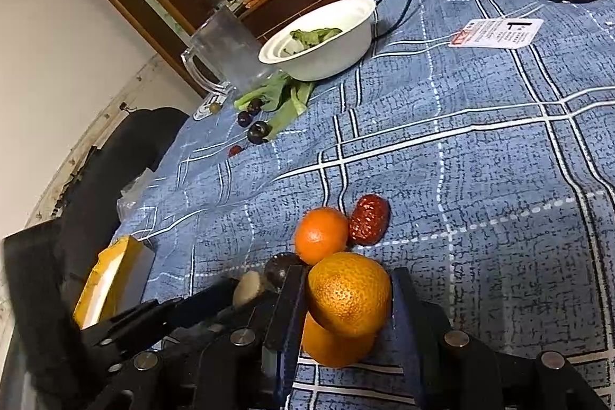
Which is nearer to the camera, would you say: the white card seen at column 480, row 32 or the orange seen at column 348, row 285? The orange is closer.
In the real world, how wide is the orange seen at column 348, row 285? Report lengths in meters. Just about 0.028 meters.
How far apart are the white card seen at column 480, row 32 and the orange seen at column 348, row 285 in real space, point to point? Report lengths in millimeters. Best guess: 268 millimeters.
